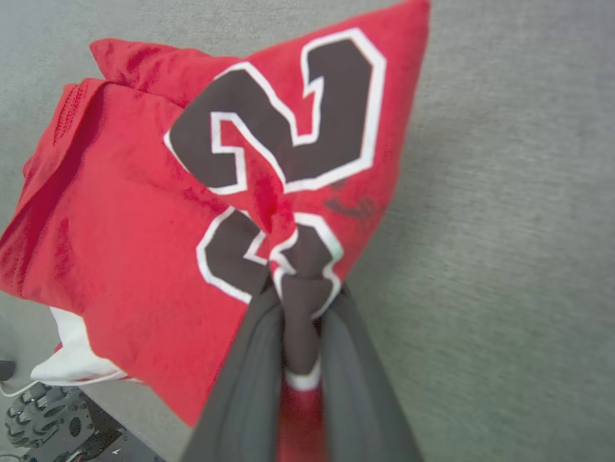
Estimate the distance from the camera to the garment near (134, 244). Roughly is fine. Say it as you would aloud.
Thirteen centimetres
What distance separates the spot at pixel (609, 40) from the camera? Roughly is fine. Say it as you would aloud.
Eleven centimetres
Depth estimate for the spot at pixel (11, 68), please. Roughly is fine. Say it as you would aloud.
Twenty-nine centimetres
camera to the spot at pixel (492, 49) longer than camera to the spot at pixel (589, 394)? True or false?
True
